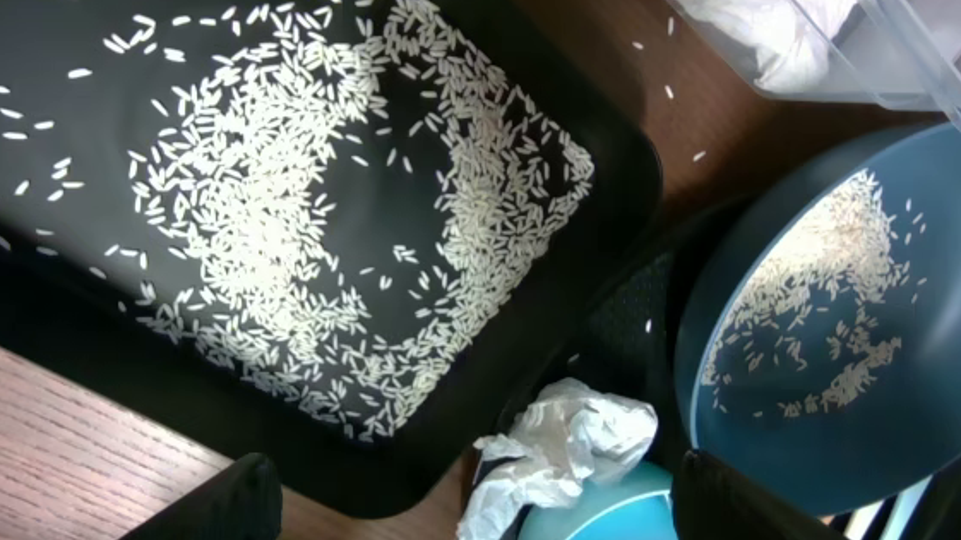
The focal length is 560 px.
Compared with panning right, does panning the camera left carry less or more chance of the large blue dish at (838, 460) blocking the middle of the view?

less

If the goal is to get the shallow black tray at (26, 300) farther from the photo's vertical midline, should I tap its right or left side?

right

